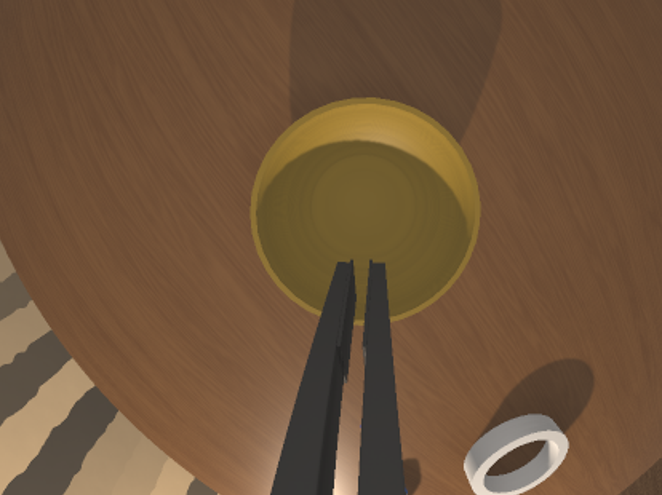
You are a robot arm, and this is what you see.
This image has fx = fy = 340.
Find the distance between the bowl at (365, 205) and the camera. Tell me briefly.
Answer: 19.4 cm.
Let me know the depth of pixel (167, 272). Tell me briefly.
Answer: 21.5 cm, roughly.
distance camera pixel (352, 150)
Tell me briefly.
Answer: Close to 18.5 cm.
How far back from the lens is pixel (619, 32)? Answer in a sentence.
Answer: It's about 15.4 cm away.
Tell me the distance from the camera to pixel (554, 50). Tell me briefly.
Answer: Depth: 16.5 cm.
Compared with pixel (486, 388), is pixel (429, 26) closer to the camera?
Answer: Yes.
